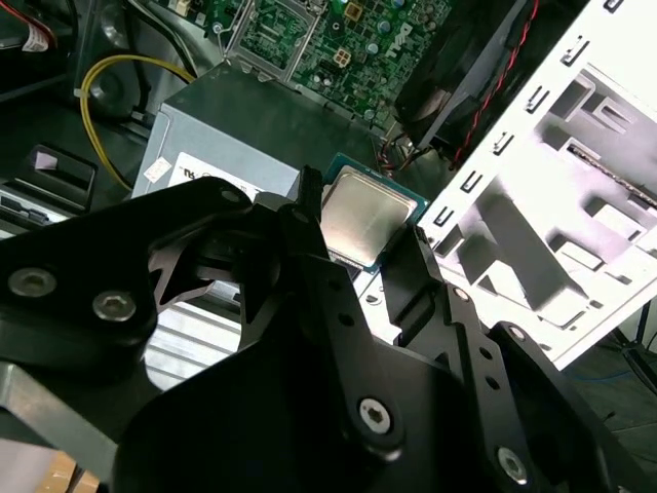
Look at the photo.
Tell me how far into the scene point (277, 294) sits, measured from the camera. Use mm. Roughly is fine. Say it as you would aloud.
Ninety-five millimetres
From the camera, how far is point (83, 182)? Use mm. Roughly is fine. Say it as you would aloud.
Two hundred twenty-one millimetres
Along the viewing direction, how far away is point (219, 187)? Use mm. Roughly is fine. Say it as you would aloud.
One hundred seven millimetres
